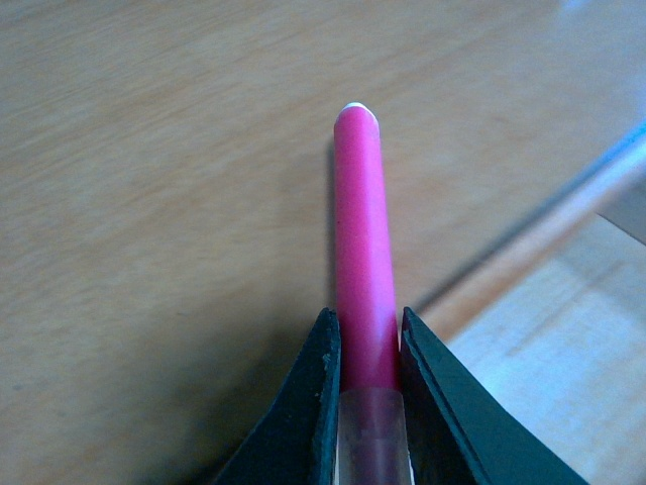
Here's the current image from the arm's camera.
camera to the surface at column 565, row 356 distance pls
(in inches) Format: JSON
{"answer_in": 12.0}

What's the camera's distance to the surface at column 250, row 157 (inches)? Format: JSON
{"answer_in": 6.0}

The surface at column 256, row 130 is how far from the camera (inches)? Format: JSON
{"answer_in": 6.4}

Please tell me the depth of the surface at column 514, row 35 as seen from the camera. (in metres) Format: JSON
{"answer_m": 0.195}

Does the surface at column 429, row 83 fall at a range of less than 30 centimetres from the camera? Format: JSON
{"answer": true}

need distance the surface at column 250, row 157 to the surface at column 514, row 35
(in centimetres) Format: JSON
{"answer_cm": 14.5}

